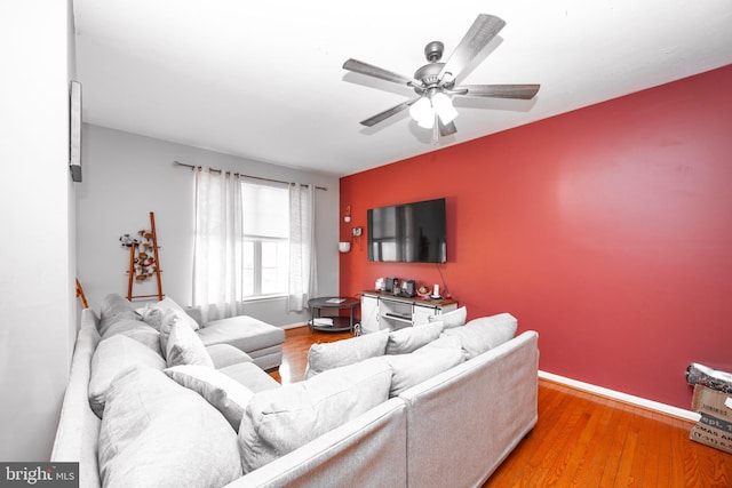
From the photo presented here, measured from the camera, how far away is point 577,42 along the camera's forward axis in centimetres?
198

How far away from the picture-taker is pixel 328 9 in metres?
1.71

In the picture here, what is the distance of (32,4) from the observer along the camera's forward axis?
110 centimetres

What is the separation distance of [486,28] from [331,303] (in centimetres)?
374

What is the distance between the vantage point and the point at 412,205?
13.6 feet

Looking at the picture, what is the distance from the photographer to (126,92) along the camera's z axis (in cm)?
264

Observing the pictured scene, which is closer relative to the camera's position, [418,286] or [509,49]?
[509,49]

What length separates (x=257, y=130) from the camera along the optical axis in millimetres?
3473

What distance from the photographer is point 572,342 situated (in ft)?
9.58

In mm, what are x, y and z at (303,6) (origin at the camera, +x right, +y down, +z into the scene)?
(-338, -1288, 1685)

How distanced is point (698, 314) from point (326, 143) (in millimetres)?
3768

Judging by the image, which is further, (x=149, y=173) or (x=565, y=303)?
(x=149, y=173)

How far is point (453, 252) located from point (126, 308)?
3.35 meters

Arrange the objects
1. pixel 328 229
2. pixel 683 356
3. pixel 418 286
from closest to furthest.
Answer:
pixel 683 356 < pixel 418 286 < pixel 328 229

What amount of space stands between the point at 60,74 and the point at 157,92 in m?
1.77

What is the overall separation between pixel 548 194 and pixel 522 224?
0.38 meters

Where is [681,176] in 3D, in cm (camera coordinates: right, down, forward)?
(240, -51, 237)

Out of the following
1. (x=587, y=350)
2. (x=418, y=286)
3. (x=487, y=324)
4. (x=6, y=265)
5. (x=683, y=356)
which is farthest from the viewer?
(x=418, y=286)

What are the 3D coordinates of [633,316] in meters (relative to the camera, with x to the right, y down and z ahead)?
(2.22, 0.60, 2.58)

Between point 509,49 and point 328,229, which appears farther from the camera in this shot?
point 328,229

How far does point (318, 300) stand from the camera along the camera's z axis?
15.6 feet

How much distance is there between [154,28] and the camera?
6.14 ft

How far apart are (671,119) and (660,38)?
79cm
